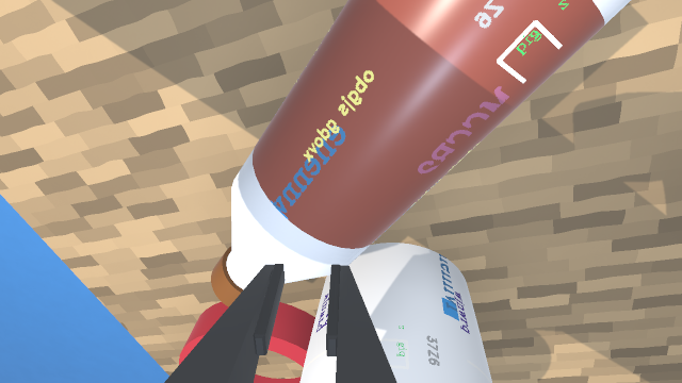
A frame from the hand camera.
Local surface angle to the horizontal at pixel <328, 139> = 28°
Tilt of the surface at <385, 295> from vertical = 2°
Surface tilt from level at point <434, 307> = 88°
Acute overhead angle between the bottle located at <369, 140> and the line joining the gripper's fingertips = 55°
